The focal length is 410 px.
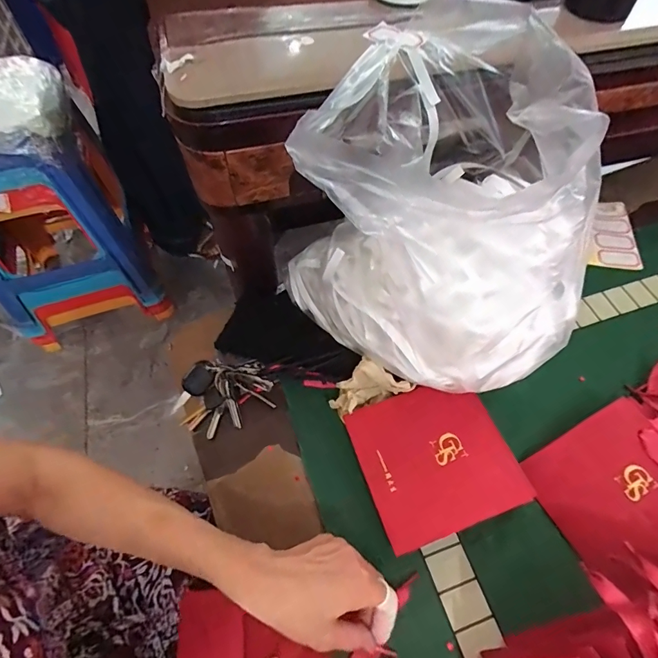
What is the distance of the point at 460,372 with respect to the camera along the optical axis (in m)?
0.359

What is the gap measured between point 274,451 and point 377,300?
0.680 feet

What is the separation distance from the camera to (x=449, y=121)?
0.422 m

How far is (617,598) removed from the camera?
0.298 meters

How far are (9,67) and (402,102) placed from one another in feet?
2.807

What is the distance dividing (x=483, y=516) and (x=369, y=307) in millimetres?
226

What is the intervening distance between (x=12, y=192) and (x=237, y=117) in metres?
0.655

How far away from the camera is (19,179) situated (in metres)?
0.744

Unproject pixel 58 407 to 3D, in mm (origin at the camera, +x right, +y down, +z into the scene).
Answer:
(-693, 202, 1050)

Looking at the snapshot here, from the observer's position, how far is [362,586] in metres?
0.331

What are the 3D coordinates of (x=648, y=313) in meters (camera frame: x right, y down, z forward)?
(0.420, -0.020, 0.540)

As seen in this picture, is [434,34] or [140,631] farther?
[140,631]

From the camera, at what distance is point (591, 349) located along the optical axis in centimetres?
50.8

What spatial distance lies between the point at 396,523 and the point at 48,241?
4.235 feet

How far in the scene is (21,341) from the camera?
1081 millimetres

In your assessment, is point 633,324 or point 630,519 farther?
point 633,324

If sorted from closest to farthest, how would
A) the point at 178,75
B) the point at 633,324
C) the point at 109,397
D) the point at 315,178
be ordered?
the point at 315,178, the point at 178,75, the point at 633,324, the point at 109,397

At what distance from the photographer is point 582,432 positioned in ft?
1.413

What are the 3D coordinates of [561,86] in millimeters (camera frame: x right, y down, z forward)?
(151, -157, 266)

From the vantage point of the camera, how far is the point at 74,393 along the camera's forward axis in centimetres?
107.0

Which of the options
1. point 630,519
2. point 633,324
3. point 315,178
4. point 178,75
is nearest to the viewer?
point 315,178

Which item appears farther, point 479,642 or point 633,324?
point 633,324

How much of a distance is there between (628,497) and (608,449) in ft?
0.151
